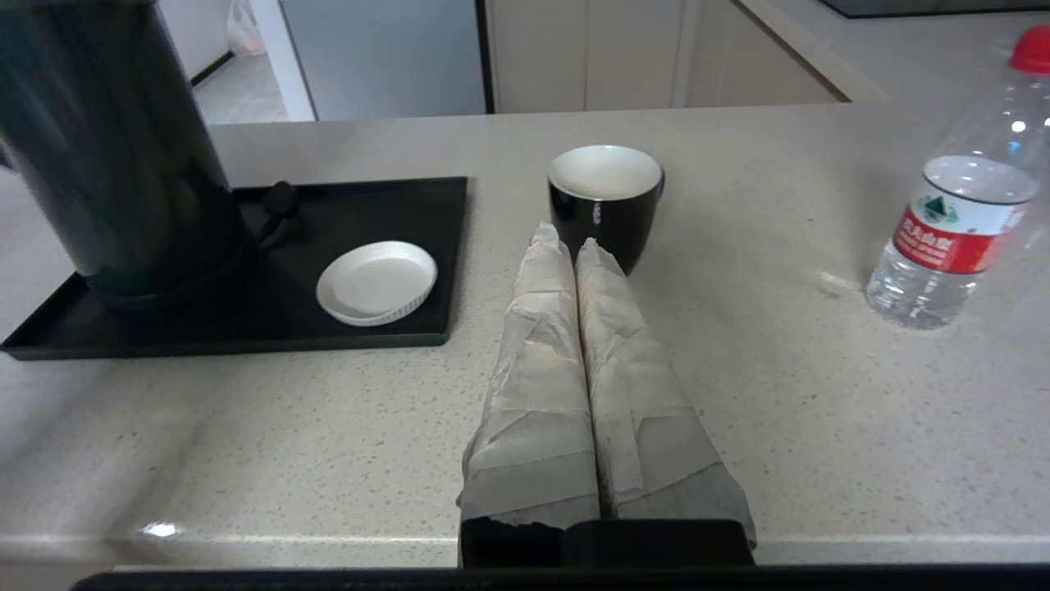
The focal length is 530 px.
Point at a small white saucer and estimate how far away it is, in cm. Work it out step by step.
Location: (377, 281)
Opposite edges: (322, 307), (433, 260)
Apparent size = √((433 − 322)² + (307 − 260)²) = 121 px
Actual size ≈ 9.6 cm
Depth = focal length × actual size / apparent size = 530 × 9.6 / 121 = 42.0 cm
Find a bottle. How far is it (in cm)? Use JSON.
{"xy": [989, 162], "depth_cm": 32.0}
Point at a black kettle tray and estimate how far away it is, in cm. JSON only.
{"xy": [264, 317], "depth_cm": 41.9}
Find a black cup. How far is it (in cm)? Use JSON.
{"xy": [585, 218], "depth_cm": 39.8}
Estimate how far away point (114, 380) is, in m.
0.369
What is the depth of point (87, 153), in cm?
37.1
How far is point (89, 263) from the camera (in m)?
0.418
